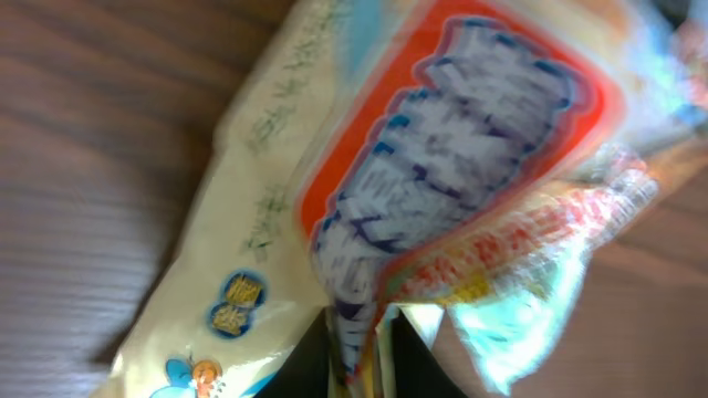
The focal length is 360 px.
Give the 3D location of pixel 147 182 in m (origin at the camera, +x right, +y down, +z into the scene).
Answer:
(-0.063, -0.005, 0.108)

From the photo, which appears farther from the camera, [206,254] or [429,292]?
[206,254]

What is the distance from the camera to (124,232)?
108 millimetres

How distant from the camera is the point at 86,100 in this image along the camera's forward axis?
9.9cm

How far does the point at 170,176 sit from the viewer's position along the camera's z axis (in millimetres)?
110

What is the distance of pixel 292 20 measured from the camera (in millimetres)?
114

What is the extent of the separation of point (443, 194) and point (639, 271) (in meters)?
0.212

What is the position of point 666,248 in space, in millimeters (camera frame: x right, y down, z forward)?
(193, 30, 221)

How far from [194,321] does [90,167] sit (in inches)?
2.14

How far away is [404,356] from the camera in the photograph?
0.073 meters

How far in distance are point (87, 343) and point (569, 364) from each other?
0.230 m

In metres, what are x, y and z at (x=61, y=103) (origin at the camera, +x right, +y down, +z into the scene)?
(-0.081, -0.026, 0.097)

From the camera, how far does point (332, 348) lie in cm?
8.1

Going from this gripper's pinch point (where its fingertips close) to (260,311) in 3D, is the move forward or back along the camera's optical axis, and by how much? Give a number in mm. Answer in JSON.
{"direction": "forward", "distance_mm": 18}

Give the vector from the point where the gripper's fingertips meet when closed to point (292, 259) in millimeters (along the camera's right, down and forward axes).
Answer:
(-20, -15, 19)

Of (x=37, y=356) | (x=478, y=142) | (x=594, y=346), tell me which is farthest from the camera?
(x=594, y=346)

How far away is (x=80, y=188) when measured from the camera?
0.333 ft

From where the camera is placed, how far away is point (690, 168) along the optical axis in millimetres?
217

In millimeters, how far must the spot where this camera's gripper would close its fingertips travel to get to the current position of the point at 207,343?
50

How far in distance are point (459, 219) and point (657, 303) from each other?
237 millimetres

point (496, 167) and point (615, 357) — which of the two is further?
point (615, 357)

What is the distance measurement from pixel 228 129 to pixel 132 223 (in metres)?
0.041

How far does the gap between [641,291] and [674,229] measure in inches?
1.74

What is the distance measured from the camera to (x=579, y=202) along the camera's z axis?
0.083 m

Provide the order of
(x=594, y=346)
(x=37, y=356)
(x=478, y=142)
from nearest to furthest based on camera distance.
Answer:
(x=478, y=142), (x=37, y=356), (x=594, y=346)

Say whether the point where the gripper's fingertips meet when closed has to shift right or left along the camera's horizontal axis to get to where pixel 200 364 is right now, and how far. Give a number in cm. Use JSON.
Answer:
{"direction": "left", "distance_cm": 4.8}
